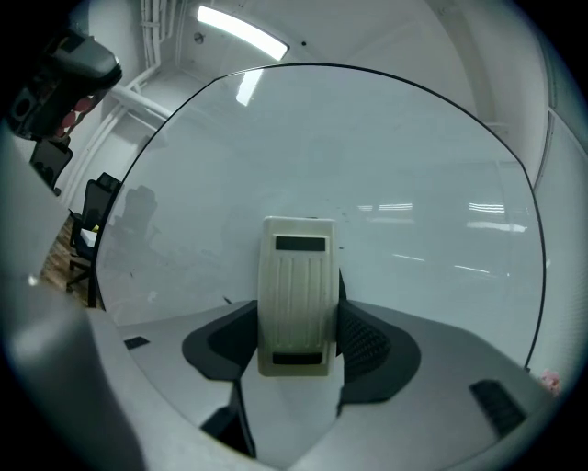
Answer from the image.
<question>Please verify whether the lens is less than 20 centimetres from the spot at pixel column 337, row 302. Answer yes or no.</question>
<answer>Yes</answer>
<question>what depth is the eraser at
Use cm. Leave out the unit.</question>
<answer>9.0</answer>
